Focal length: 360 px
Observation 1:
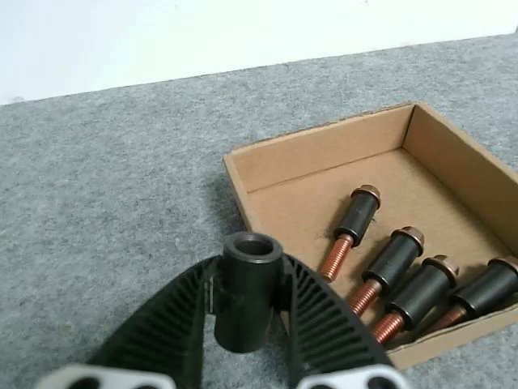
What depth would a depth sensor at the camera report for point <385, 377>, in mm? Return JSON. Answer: {"answer_mm": 72}
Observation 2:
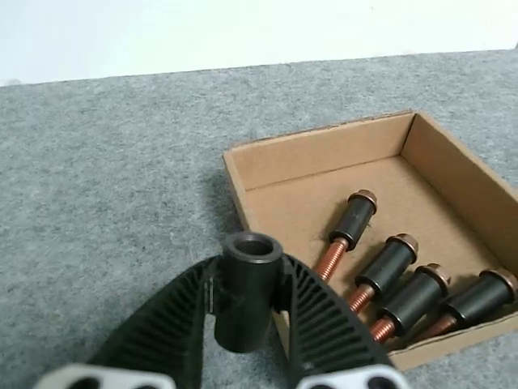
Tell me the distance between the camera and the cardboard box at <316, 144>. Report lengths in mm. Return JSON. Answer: {"answer_mm": 264}
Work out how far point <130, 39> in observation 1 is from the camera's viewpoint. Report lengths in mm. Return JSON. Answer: {"answer_mm": 384}
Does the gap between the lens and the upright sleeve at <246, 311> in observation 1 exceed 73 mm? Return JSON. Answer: {"answer": true}
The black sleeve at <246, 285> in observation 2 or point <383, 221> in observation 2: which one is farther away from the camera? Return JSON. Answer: {"answer": "point <383, 221> in observation 2"}
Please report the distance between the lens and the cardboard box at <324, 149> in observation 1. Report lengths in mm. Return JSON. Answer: {"answer_mm": 270}
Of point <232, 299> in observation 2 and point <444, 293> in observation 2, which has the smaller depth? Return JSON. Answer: {"answer": "point <232, 299> in observation 2"}
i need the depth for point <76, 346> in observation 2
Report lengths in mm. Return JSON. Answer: {"answer_mm": 190}
